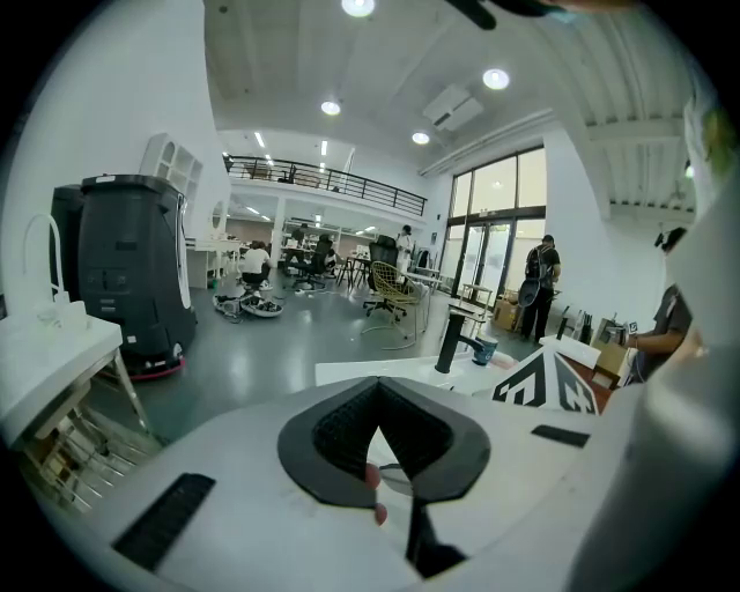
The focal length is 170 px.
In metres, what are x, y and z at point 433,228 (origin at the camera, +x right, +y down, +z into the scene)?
(2.110, -2.335, 5.820)

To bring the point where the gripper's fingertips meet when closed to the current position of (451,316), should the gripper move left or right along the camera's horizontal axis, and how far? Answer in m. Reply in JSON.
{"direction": "right", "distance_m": 0.202}

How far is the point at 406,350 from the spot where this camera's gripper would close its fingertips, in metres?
1.507

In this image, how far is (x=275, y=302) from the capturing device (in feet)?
6.792

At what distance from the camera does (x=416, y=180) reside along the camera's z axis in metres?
5.856

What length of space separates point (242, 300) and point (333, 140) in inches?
233.47

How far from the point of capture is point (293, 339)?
133.5cm

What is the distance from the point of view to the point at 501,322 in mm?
2798

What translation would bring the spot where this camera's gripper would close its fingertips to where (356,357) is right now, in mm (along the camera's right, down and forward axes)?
(-138, 439, 1178)

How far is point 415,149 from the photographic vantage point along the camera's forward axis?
492.9cm

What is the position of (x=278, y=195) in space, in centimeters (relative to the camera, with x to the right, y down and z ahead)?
(-292.3, -300.1, 454.3)

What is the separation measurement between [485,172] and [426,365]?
614.0 cm

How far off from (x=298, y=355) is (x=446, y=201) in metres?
6.226

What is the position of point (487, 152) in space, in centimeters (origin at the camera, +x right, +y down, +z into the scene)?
(316.3, -395.7, 353.3)

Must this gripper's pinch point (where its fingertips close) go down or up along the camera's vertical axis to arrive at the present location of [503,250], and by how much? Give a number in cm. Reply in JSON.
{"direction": "up", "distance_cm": 115.5}

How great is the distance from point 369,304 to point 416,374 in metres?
2.189

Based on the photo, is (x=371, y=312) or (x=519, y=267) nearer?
(x=371, y=312)

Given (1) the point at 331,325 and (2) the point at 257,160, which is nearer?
(1) the point at 331,325

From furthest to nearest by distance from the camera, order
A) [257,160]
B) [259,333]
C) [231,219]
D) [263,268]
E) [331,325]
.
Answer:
1. [231,219]
2. [257,160]
3. [263,268]
4. [331,325]
5. [259,333]

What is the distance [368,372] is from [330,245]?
3.194 m

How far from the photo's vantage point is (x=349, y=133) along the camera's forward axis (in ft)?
14.598

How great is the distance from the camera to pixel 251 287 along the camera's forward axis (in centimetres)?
242.5

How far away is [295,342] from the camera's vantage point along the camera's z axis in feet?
4.244

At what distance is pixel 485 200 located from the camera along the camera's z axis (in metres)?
4.147

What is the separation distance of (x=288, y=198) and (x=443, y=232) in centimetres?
508.3

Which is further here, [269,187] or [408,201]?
[408,201]

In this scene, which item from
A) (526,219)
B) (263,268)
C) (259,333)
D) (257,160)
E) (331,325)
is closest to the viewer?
(259,333)
